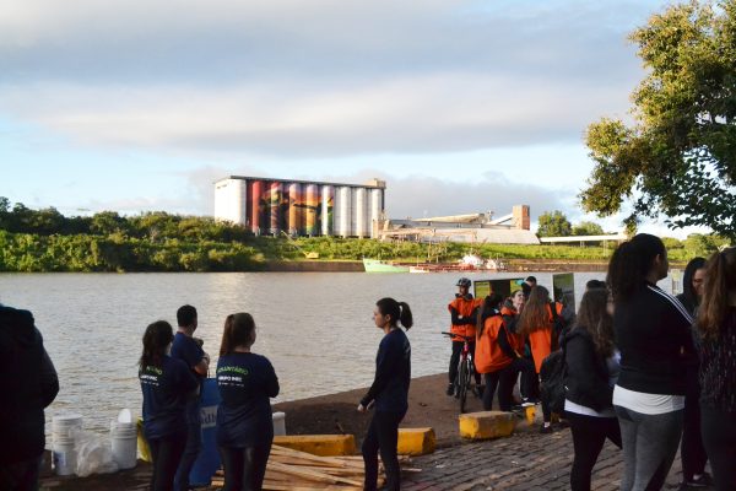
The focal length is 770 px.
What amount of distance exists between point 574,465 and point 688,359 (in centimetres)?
121

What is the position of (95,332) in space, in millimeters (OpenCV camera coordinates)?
(-10370, 3286, 29328)

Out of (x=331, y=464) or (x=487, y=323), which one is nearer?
(x=331, y=464)

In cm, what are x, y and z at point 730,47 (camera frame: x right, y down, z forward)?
(798, -436, 1700)

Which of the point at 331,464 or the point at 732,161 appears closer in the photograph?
the point at 331,464

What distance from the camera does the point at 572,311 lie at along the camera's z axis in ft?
37.9

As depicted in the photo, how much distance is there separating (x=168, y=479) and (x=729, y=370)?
384 cm

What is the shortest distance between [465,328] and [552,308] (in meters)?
1.37

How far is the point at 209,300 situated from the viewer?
158ft

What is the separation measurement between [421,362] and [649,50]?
370 inches

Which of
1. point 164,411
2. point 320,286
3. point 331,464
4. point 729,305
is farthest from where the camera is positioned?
point 320,286

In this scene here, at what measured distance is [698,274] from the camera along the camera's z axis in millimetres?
5645

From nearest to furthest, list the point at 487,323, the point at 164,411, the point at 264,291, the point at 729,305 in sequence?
the point at 729,305
the point at 164,411
the point at 487,323
the point at 264,291

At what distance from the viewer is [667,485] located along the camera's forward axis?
6.15m

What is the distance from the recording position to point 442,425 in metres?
10.3

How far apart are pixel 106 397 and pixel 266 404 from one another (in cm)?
1121

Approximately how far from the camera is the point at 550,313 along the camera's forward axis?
8672mm

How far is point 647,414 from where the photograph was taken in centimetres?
394

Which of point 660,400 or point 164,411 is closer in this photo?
point 660,400

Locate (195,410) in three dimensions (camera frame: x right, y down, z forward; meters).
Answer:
(-1.38, 1.32, 6.16)

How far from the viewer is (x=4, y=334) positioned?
3148mm

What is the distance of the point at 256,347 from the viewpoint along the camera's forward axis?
24141mm

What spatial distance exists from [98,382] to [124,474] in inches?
417
